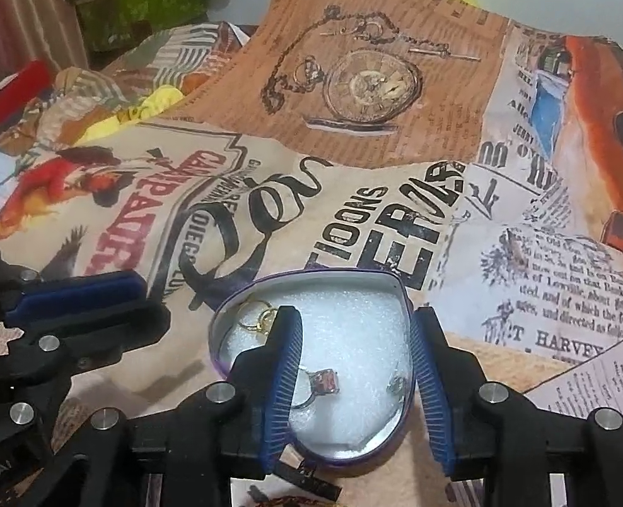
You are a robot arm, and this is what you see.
* **the purple heart-shaped tin @ (313, 454) depth:** 14.5 cm.
* **est. distance the stone @ (323, 382) to the spot at pixel (159, 455):** 10.5 cm.
* **viewer distance to the stone @ (323, 382):** 16.7 cm.
* **range to the spot at pixel (470, 228):** 24.0 cm.
* **spatial distance the purple heart-shaped tin @ (313, 454) to the spot at pixel (122, 430):** 9.6 cm.
* **proximity winner the spot at pixel (42, 103) vs the spot at pixel (122, 430):** The spot at pixel (122, 430).
